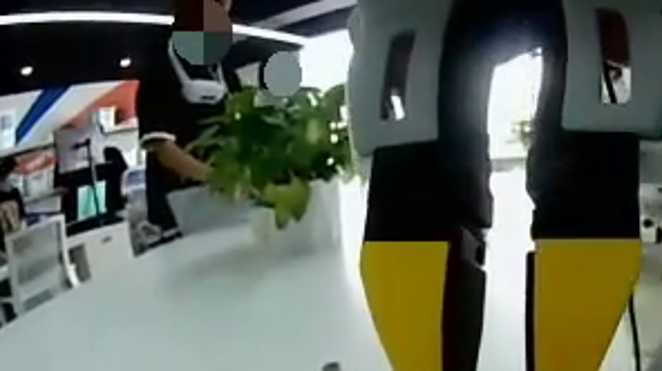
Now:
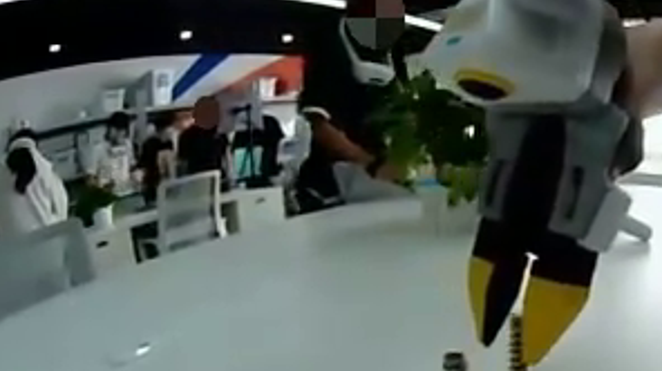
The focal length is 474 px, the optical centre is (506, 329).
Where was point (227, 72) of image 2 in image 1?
[68, 106]
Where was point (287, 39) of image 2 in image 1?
[125, 63]
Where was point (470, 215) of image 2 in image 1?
[308, 230]
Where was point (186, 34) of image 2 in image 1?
[27, 70]
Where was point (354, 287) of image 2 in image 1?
[185, 336]
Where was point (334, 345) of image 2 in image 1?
out of view
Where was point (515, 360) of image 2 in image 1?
out of view
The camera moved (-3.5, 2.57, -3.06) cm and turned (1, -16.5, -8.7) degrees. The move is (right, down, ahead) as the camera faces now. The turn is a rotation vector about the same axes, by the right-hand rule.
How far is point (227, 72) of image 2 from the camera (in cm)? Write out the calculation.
Match in image 1: (68, 106)
Lens distortion: too large to triangulate
Depth by eye ~ 370.6 cm
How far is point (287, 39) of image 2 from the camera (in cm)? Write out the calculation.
Match in image 1: (125, 63)
Lens distortion: too large to triangulate
Depth by eye ~ 388.2 cm
